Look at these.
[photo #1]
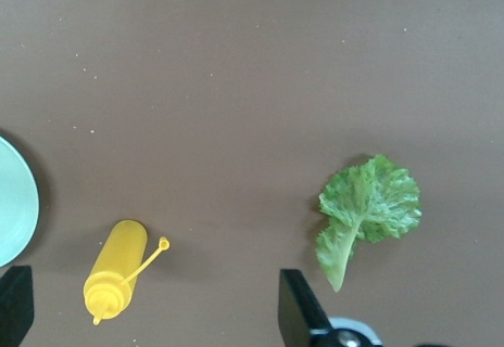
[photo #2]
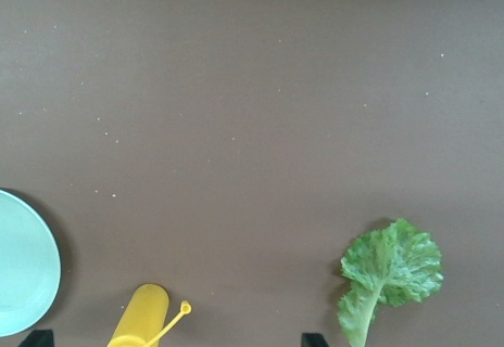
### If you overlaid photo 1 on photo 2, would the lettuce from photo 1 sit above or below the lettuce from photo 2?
above

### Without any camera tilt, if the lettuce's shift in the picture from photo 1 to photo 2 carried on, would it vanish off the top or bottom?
bottom

